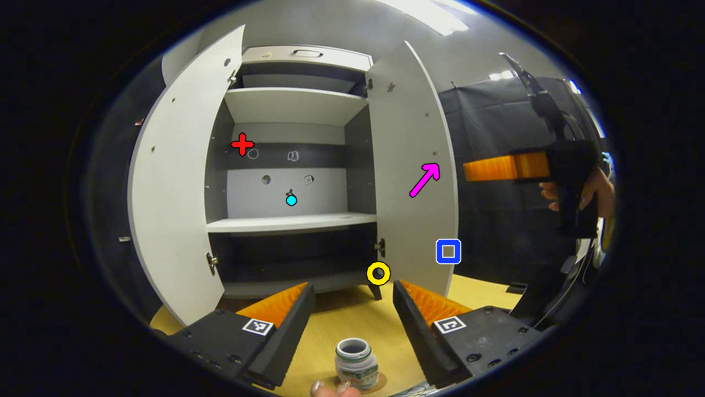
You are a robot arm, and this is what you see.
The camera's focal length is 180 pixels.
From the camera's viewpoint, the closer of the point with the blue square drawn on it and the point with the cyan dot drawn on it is the point with the blue square drawn on it.
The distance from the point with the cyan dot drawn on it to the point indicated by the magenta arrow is 21.5 inches.
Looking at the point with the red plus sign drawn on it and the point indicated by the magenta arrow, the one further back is the point with the red plus sign drawn on it.
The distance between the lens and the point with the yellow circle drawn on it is 19.9 inches.
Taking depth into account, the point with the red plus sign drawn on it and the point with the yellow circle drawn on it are 29.1 inches apart.
